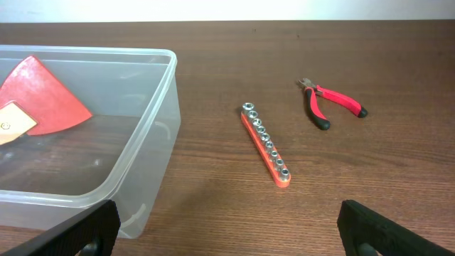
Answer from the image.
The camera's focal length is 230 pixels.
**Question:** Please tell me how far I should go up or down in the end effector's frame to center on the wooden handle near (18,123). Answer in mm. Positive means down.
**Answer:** 38

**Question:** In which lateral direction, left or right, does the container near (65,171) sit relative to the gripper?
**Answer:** left

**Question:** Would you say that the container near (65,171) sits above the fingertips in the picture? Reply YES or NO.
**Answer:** YES

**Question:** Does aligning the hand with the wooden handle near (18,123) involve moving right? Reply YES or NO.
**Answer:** NO

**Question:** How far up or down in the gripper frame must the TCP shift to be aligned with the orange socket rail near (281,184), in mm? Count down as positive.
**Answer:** 85

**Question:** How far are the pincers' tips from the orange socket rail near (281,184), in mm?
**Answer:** 163

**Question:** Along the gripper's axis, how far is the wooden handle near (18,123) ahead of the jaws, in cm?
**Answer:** 17.6

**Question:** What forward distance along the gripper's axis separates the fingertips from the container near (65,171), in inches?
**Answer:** 6.0

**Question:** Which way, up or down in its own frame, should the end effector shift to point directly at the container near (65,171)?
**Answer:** down

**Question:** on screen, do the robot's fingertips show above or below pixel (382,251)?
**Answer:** above

